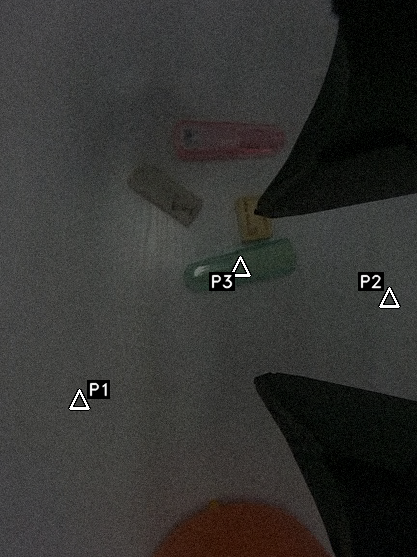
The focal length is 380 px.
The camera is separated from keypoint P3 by 11.0 in.
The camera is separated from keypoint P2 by 11.8 in.
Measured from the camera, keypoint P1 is 10.7 in away.
